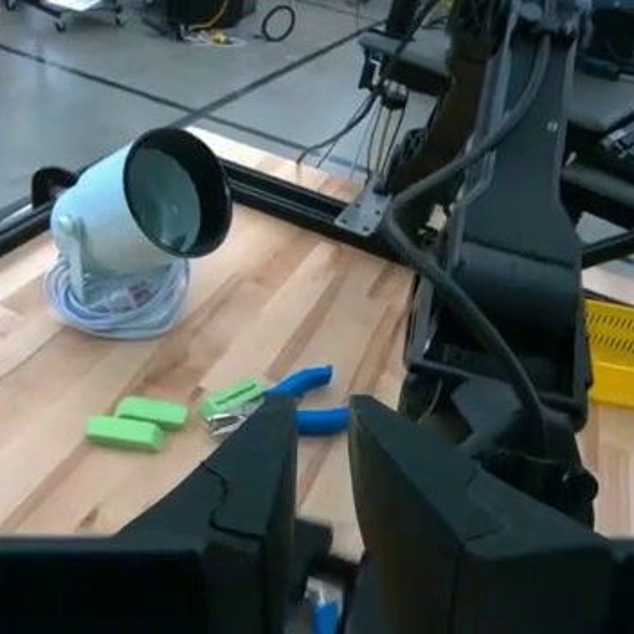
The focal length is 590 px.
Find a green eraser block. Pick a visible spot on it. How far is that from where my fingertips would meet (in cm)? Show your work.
Where the fingertips would meet: at (324, 417), depth ≈ 11.0 cm
Green eraser block: at (146, 409), depth ≈ 48.2 cm
Ahead = object depth - fingertip depth = 48.2 - 11.0 = 37.2 cm
Right of the fingertips ≈ -11.2 cm
Down from the fingertips ≈ 5.9 cm
Straight-line distance = √(ahead² + right² + down²) = √(37.2² + (-11.2)² + 5.9²) = 39.3 cm
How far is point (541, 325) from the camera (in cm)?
26.5
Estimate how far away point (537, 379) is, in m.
0.262
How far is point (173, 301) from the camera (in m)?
0.579
